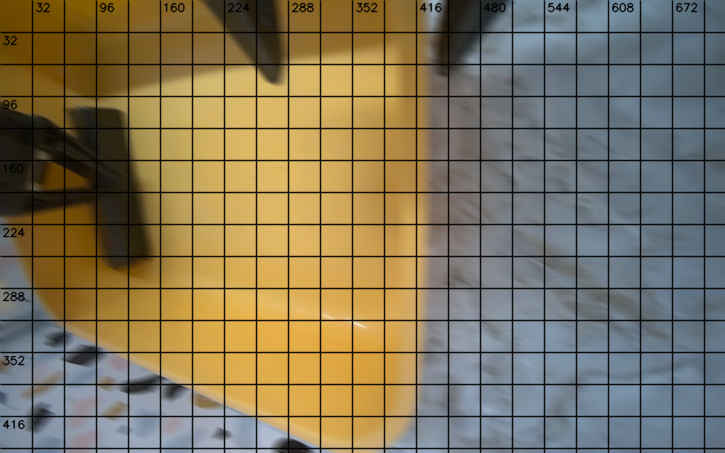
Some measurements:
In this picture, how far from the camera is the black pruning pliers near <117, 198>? 22 cm
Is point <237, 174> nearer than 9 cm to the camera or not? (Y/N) N
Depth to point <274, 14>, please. 8 cm
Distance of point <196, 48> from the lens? 17 cm
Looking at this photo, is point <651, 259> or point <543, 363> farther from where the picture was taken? Point <543, 363>
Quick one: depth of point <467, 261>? 15 cm
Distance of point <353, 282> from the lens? 17 cm
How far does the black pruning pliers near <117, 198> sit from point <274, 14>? 23 cm
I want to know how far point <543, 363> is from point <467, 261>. 7 cm
